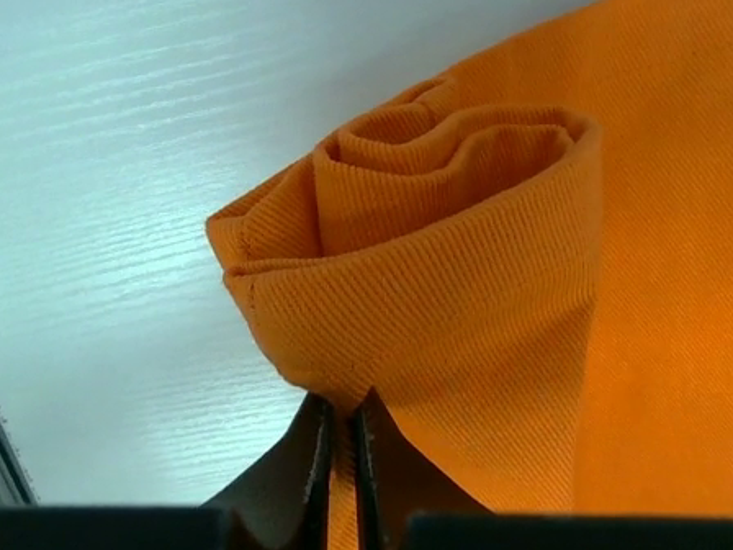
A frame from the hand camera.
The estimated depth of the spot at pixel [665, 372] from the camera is 21.6 cm.
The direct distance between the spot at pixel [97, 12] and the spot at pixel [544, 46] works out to 12.8 cm.
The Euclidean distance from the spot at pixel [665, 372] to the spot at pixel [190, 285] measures 16.2 cm.
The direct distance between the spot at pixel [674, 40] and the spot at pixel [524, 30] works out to 4.4 cm.
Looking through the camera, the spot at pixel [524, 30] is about 19.4 cm away.
